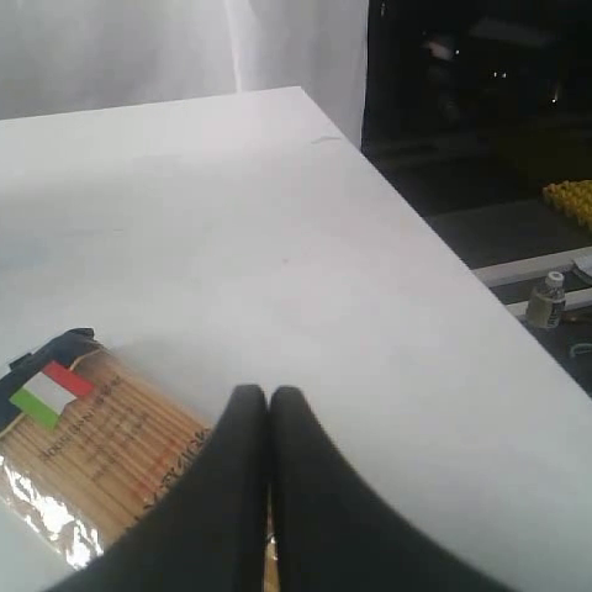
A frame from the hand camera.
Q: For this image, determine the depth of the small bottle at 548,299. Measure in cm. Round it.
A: ~102 centimeters
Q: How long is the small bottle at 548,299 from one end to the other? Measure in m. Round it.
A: ~0.10 meters
